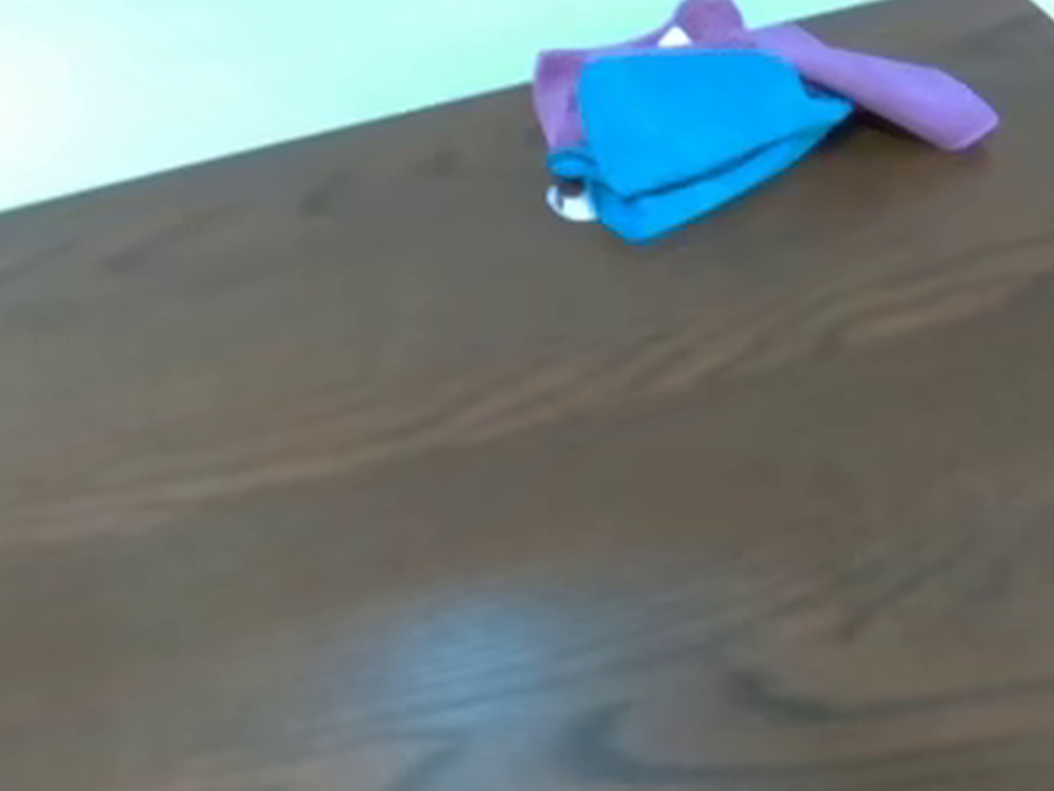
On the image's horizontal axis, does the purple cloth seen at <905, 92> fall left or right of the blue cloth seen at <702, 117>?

right

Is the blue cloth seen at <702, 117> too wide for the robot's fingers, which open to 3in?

Yes

